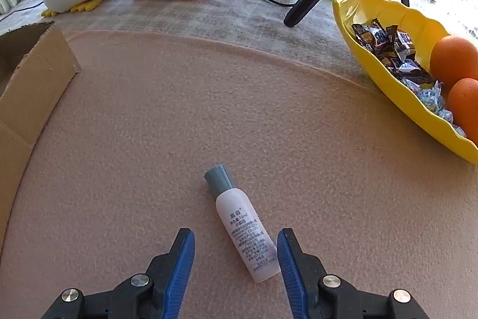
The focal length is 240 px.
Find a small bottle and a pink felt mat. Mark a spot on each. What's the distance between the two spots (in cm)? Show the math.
Small bottle: pixel (239, 225), depth ~ 12.7 cm
Pink felt mat: pixel (234, 119), depth ~ 17.5 cm
Difference in the image plane ~ 6.6 cm
Depth difference = 17.5 - 12.7 = 4.8 cm
Straight-line distance = sqrt(difference in the image plane**2 + depth difference**2) = sqrt(6.6**2 + 4.8**2) = 8.2 cm
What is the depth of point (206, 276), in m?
0.133
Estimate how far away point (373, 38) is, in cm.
17.4
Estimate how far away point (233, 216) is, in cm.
12.9
